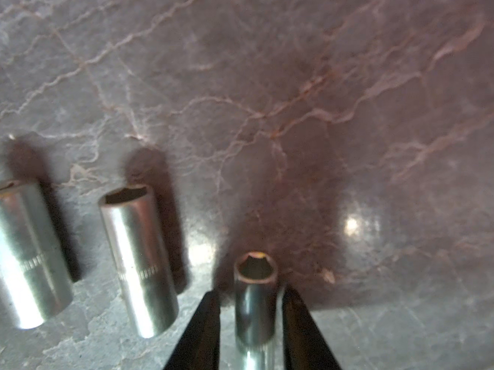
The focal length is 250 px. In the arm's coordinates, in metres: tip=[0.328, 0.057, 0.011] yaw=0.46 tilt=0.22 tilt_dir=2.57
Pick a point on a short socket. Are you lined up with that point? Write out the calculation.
Short socket: at (129, 209)
Spot straight below the gripper: (249, 308)
Offset right in the picture: about -0.035 m
Offset up in the picture: about 0.042 m
Picture right, in the arm's axes = (cos(yaw), sin(yaw)) = (cos(0.46), sin(0.46)) = (0.896, 0.444)
Picture up, in the arm's axes = (-sin(yaw), cos(yaw)) = (-0.444, 0.896)
Move = offset right * picture right + offset up * picture up = -0.035 * (0.896, 0.444) + 0.042 * (-0.444, 0.896) = (-0.050, 0.022) m
New position = tip + move = (0.328, 0.057) + (-0.050, 0.022) = (0.278, 0.079) m
Distance to move = sqrt((-0.050)^2 + 0.022^2) = 0.055 m
Lined up (within 0.02 m)? 0.055 >= 0.02, so no
